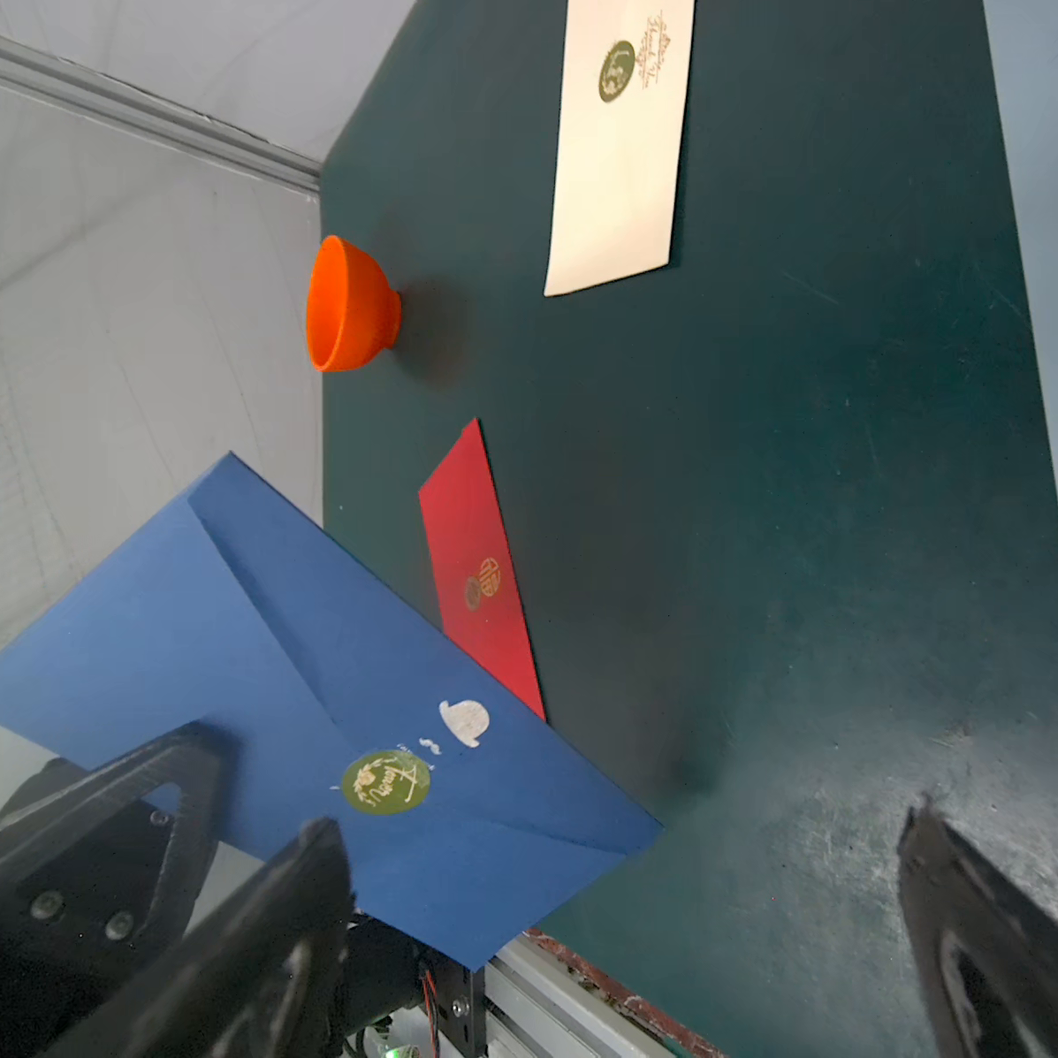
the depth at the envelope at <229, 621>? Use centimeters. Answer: 18.0cm from the camera.
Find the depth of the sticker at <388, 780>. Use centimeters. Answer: The sticker at <388, 780> sits about 21.4cm away.
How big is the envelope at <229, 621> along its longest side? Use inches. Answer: About 8.4in, I think.
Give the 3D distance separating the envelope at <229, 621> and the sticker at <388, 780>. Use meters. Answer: Roughly 0.077m in a straight line.
